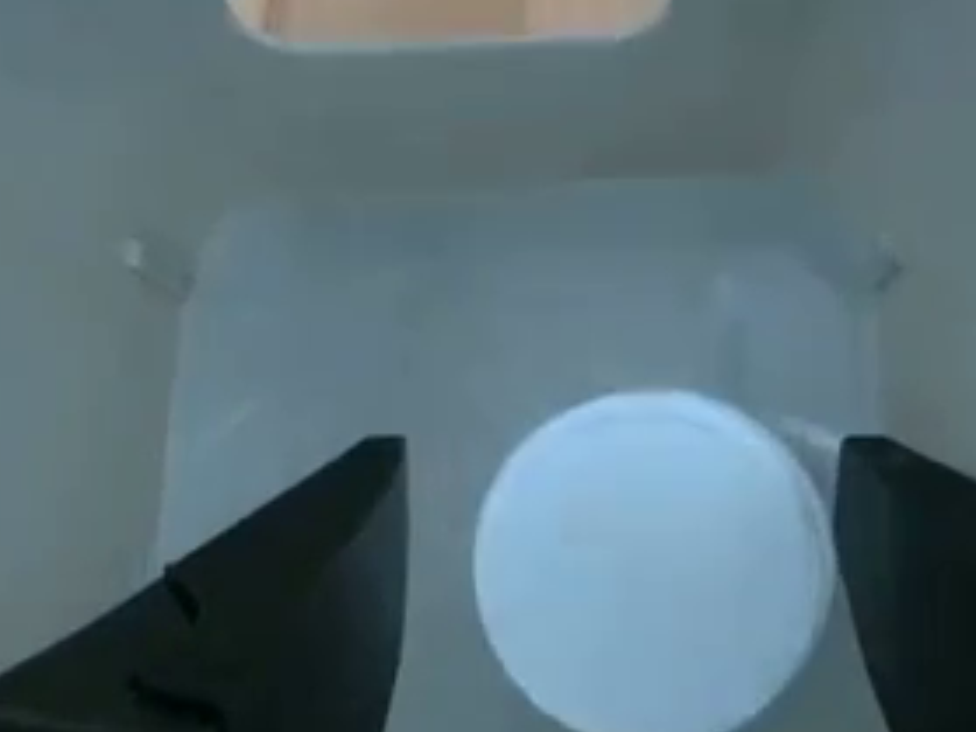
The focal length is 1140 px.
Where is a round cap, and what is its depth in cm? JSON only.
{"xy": [655, 572], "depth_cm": 10.4}
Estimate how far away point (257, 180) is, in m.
0.198
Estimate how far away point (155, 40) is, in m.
0.156
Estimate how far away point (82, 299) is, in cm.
18.2
